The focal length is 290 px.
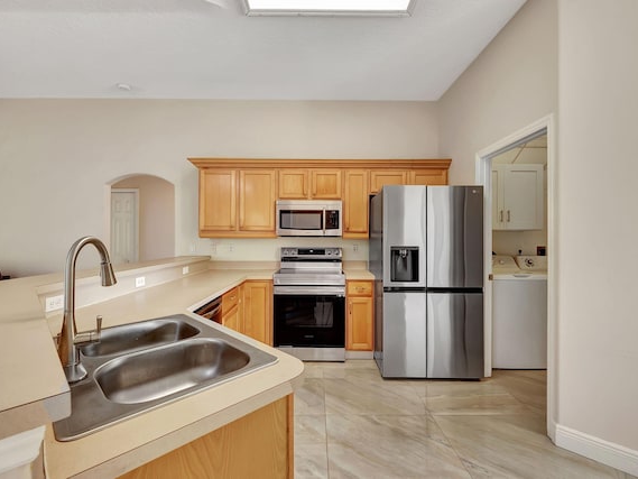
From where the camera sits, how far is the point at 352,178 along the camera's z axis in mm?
3517

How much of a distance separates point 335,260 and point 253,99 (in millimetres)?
2368

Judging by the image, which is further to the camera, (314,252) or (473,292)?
(314,252)

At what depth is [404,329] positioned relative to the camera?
2.73 meters

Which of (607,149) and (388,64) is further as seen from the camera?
(388,64)

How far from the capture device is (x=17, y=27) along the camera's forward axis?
2365 mm

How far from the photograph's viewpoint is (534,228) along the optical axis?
334 cm

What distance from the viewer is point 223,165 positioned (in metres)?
3.48

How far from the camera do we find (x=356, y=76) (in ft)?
10.4

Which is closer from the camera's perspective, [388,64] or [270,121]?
[388,64]

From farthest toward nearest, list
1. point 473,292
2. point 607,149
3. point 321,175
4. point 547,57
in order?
point 321,175 > point 473,292 > point 547,57 > point 607,149

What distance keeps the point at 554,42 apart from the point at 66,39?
385cm

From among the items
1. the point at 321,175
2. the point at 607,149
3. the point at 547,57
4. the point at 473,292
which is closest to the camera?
the point at 607,149

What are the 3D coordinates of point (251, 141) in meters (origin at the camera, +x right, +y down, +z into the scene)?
(-0.90, -1.31, 3.87)

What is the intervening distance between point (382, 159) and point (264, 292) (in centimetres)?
211

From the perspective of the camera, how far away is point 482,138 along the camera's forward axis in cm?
280

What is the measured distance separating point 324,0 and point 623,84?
6.23 feet

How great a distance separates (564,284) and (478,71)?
220 centimetres

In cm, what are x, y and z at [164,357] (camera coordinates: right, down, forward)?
(-58, 44, 108)

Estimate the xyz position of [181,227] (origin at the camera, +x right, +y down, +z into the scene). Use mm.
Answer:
(-1862, -164, 3881)

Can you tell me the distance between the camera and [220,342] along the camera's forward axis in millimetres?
1109

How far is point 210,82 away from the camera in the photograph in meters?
3.29

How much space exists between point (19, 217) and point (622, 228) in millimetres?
6085
